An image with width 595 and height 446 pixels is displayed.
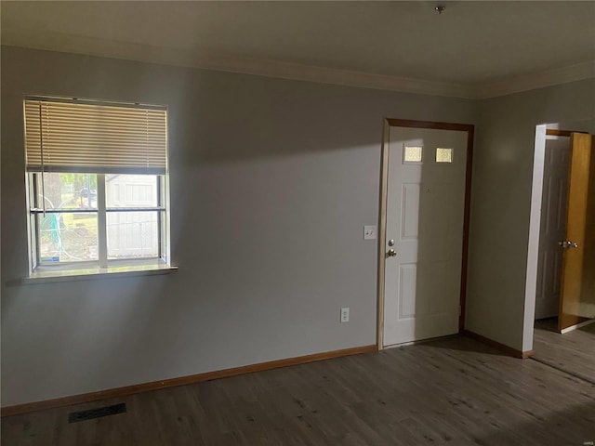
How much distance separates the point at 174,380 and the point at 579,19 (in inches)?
133

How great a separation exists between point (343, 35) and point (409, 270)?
2236mm

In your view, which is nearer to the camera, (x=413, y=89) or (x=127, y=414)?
(x=127, y=414)

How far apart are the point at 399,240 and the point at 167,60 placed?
7.88 feet

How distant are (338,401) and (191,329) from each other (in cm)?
118

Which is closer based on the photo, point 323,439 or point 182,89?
point 323,439

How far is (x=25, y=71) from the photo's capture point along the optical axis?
2.64 m

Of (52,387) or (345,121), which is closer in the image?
(52,387)

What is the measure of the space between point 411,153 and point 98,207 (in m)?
2.60

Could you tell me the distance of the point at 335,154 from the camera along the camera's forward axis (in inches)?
141

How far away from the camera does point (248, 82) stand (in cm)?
322

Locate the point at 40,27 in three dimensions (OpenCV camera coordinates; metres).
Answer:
(-1.49, -1.13, 2.51)

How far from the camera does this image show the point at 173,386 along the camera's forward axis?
10.4ft

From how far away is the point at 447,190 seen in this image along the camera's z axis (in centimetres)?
408

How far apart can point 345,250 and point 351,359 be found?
94 centimetres

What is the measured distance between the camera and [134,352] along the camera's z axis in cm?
305

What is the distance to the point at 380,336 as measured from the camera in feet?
12.8

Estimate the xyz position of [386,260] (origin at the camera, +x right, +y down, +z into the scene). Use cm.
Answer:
(79, 34, 388)

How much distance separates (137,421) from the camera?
2727mm

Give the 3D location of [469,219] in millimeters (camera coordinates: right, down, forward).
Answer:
(1670, -32, 4223)

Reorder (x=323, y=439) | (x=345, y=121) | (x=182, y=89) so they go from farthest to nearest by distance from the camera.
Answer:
(x=345, y=121)
(x=182, y=89)
(x=323, y=439)

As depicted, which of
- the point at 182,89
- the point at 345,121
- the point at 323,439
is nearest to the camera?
the point at 323,439

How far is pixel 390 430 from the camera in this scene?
2668 mm
